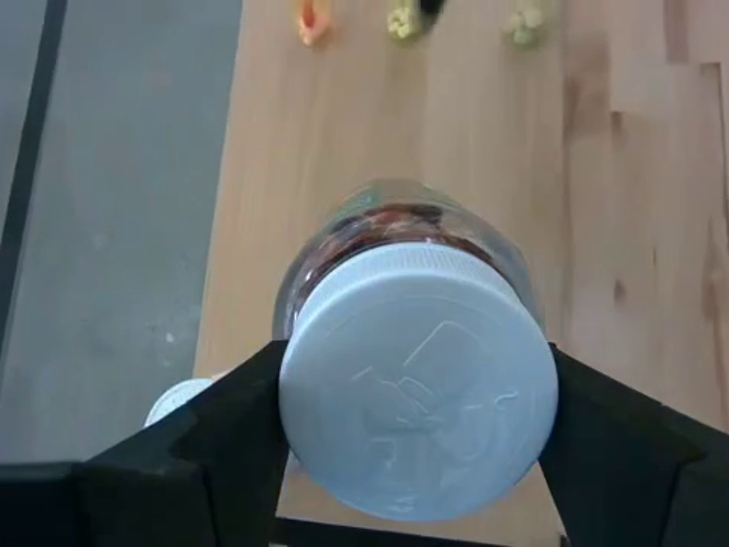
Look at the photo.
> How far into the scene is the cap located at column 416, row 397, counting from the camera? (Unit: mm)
82
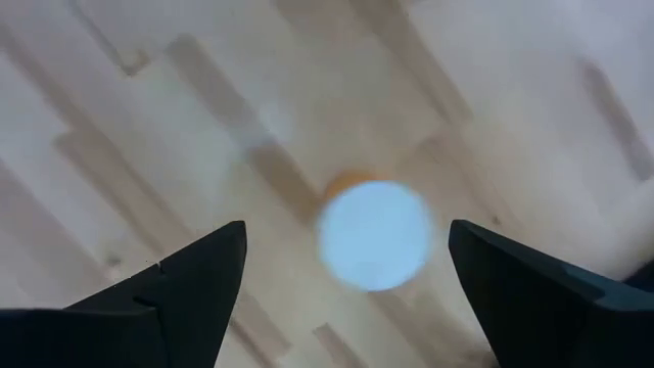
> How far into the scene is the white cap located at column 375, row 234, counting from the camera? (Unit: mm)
134
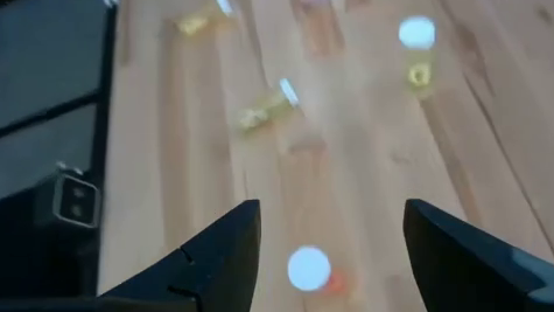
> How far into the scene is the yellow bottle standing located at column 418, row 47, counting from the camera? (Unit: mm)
283
